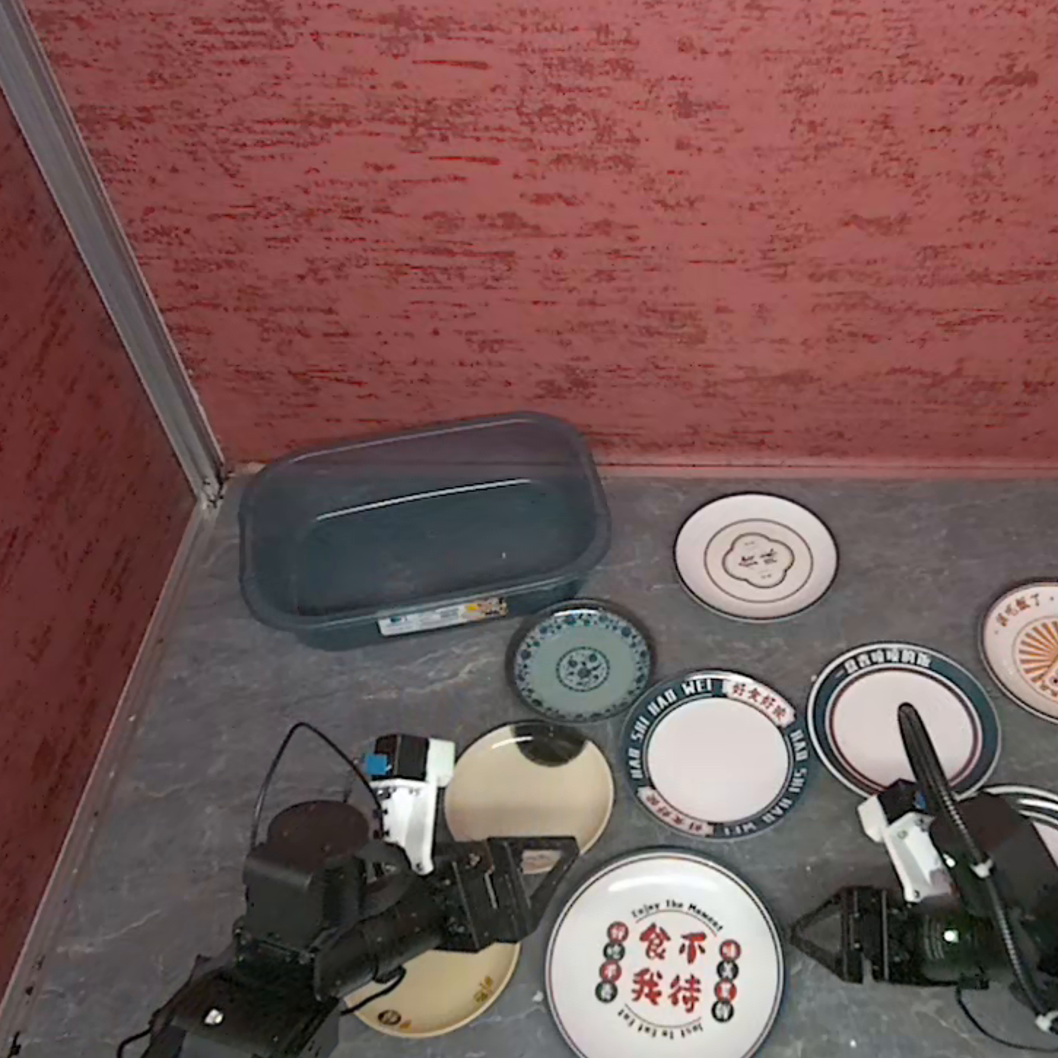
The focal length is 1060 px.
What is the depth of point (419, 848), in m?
0.700
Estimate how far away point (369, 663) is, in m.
1.073
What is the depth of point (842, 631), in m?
1.105
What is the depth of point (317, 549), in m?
1.170
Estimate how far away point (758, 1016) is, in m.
0.835
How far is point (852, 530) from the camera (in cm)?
119.4
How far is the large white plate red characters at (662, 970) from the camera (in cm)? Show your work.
Physical span ≈ 19.0 cm
Opposite edges: (578, 1054), (746, 886)
Apparent span = √((746 - 578)² + (1054 - 886)²) = 238 px
Distance = focal length × physical span / apparent span = 1060 × 19.0 / 238 = 84.6 cm
